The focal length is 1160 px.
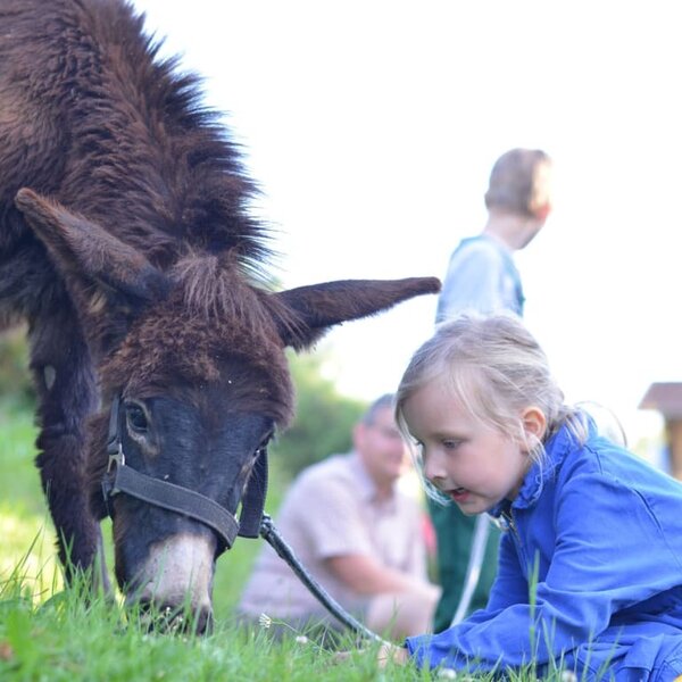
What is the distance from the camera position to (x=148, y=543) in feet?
11.8

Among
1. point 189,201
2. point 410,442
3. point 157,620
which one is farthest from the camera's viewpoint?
point 189,201

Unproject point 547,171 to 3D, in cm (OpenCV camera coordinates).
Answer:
(107, -88, 597)

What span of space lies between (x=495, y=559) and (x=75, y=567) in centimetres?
221

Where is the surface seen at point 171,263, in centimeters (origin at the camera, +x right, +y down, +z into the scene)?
(-63, -29, 428)

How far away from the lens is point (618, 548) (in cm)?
333

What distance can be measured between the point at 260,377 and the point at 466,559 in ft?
8.44

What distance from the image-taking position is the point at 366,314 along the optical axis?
4.33 metres

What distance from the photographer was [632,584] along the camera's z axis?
3.29 m

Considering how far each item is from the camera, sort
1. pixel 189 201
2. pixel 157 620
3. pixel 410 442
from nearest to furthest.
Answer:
pixel 157 620 < pixel 410 442 < pixel 189 201

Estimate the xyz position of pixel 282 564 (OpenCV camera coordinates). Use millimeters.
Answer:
(-354, 1352, 7000)

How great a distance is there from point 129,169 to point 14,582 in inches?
72.5

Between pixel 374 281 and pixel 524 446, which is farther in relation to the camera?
pixel 374 281

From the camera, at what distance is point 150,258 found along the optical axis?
4.26 meters

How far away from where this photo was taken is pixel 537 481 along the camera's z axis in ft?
11.8

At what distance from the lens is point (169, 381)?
150 inches

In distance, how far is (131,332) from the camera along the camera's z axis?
4031 millimetres

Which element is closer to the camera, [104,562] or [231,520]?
[231,520]

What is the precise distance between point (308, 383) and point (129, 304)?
13130mm

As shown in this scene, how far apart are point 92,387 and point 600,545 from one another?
283 centimetres

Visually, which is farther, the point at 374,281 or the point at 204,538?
the point at 374,281

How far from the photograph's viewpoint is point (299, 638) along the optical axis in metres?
3.28

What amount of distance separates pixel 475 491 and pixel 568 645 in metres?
0.56
